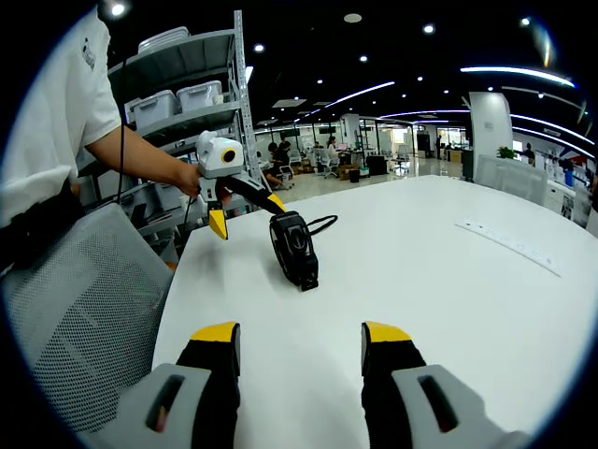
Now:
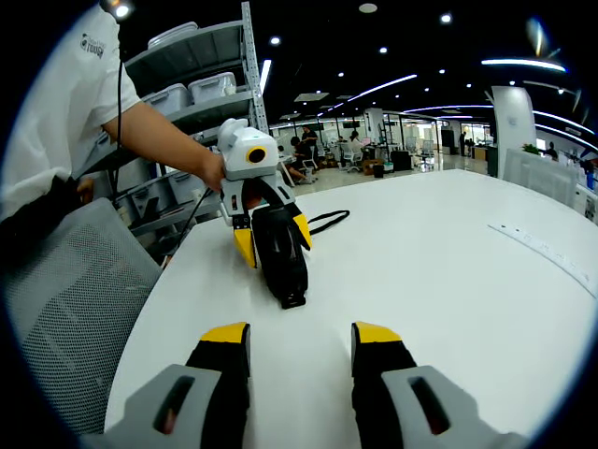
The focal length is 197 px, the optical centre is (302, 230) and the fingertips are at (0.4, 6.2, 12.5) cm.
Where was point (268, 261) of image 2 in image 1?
[289, 257]
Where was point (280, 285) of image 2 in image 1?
[299, 275]
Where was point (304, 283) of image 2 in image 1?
[316, 272]
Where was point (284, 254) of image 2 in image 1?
[302, 250]
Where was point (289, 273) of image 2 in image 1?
[305, 264]
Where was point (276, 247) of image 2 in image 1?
[298, 244]
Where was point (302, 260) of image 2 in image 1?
[313, 253]
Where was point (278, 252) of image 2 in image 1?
[299, 248]
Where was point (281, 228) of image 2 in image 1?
[299, 229]
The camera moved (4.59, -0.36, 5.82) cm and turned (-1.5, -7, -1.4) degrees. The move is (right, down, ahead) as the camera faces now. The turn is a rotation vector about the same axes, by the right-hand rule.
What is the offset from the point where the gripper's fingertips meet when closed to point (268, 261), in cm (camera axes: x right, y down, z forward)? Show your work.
In image 1: (289, 257)
Lens distortion: small
With the camera's turn undone = (289, 257) rotated by (1.5, 7, 1.4) degrees = (313, 252)
Parallax in x = 313 - 268 = 45 px
Pixels from centre = 313 - 302 = 11 px
Depth = (focal length * move right - pixels from centre * move ahead) / parallax = (197 * 4.59 - 11 * 5.82) / 45 = (904.23 - 64.02) / 45 = 840.21 / 45 = 18.7 cm
Right of the camera = (x - centre x) * depth / focal length = (268 - 302) * 18.7 / 197 = -3.2 cm
Down from the camera = (y - centre y) * depth / focal length = (261 - 230) * 18.7 / 197 = 2.9 cm
Offset = (right, down, depth) - fingertips = (-3.2, 2.9, 18.7) - (0.4, 6.2, 12.5) = (-3.6, -3.3, 6.2) cm
Would closing now pinch that exact spot? no
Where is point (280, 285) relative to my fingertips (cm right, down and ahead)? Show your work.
In image 1: (299, 275)
Lens distortion: small
With the camera's turn undone = (299, 275) rotated by (1.5, 7, 1.4) degrees = (322, 270)
Parallax in x = 322 - 280 = 42 px
Pixels from centre = 322 - 302 = 20 px
Depth = (focal length * move right - pixels from centre * move ahead) / parallax = (197 * 4.59 - 20 * 5.82) / 42 = (904.23 - 116.4) / 42 = 787.83 / 42 = 18.8 cm
Right of the camera: about -2.1 cm
Down from the camera: about 5.4 cm
Offset = (right, down, depth) - fingertips = (-2.1, 5.4, 18.8) - (0.4, 6.2, 12.5) = (-2.5, -0.8, 6.3) cm
Would closing now pinch that exact spot? no
